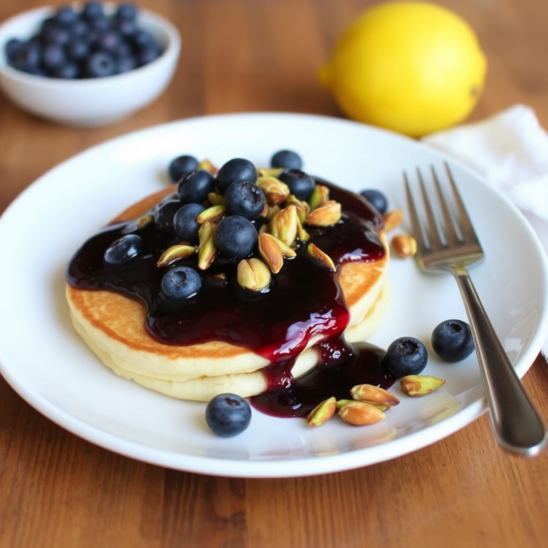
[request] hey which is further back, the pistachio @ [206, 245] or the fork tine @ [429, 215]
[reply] The farther one is the fork tine.
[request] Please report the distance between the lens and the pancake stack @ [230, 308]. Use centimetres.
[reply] Looks like 35.4 cm.
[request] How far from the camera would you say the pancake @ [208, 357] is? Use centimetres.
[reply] Somewhere near 34.7 cm.
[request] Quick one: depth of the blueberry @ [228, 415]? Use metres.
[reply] 0.331 m, roughly.
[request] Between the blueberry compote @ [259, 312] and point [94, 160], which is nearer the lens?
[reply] It's the blueberry compote @ [259, 312].
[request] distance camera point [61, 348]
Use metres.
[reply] Depth: 0.374 m.
